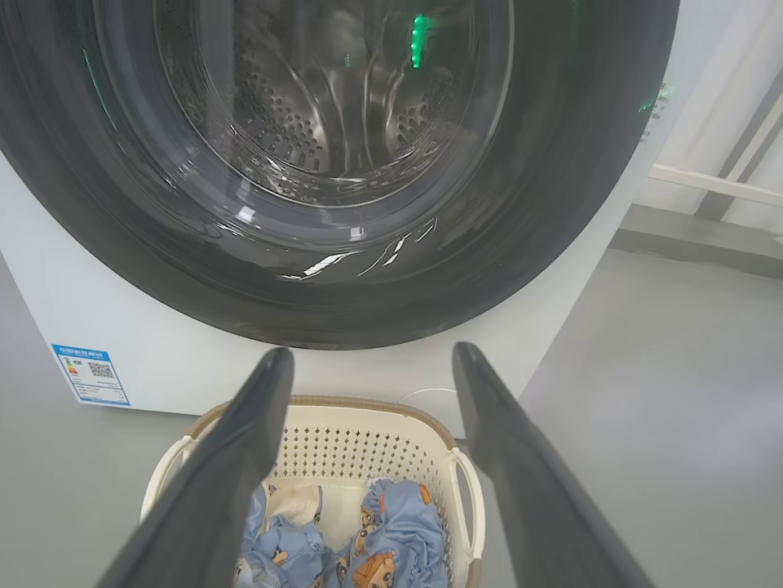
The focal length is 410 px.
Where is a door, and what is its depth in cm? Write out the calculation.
Location: (515, 244)
Endpoints: (15, 175), (621, 175)
Size in pixels = 621 - 15 = 606 px
Physical size ≈ 43.6 cm
Distance = focal length * physical size / size in pixels = 410 * 43.6 / 606 = 29.5 cm
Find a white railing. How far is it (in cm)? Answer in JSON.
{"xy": [759, 197], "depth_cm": 114.5}
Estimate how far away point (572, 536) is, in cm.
6.1
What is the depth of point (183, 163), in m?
0.332
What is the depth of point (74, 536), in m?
0.417
